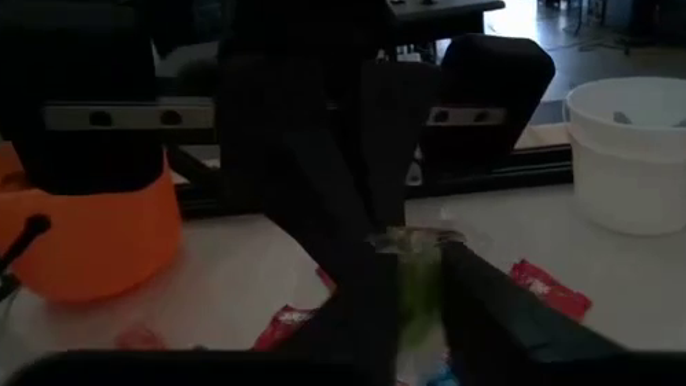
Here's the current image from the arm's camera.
Camera distance of the spot at x=682, y=300? Round it. Answer in a sentence.
The spot at x=682, y=300 is at a depth of 33cm.

Is the spot at x=114, y=116 nearer the camera than the spot at x=415, y=311 is? Yes or no?
No

Please give distance of the spot at x=682, y=300 from the spot at x=278, y=110. Round it. Answer in a sentence.
The distance of the spot at x=682, y=300 from the spot at x=278, y=110 is about 37cm.

